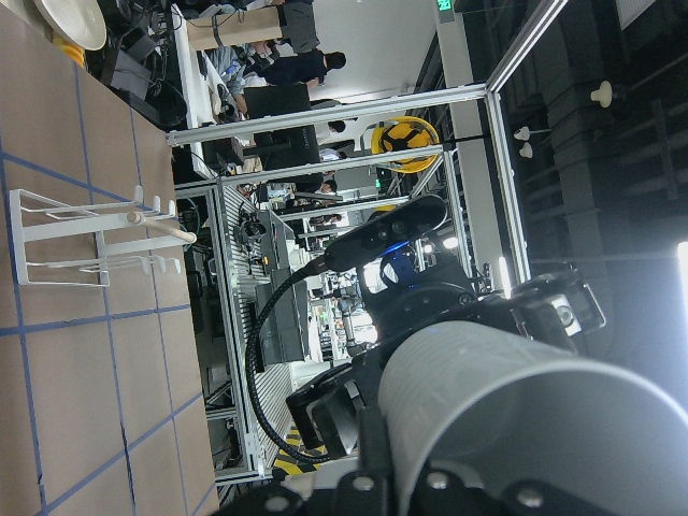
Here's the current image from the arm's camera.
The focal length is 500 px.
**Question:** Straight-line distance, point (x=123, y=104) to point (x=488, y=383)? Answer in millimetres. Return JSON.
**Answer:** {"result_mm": 1188}

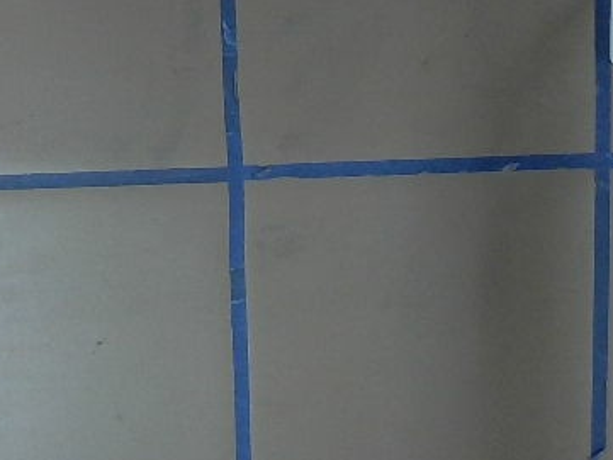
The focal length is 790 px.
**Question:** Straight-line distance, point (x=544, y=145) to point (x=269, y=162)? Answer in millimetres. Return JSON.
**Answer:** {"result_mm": 177}

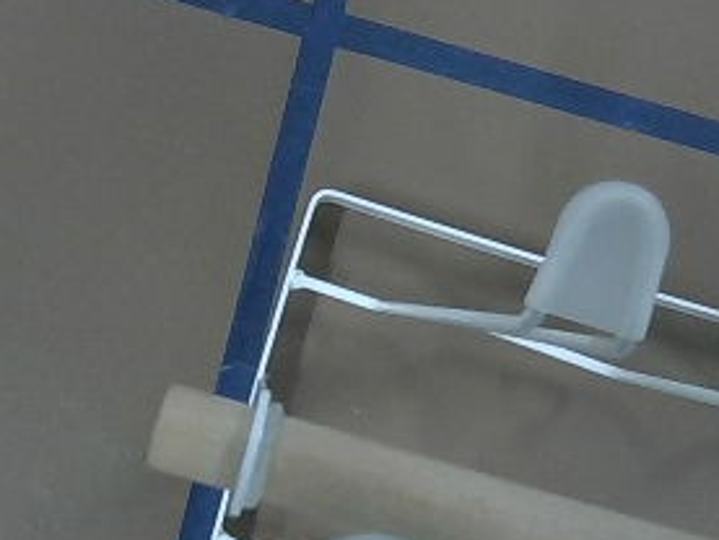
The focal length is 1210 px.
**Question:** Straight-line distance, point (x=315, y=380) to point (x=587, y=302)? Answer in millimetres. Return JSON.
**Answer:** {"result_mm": 159}

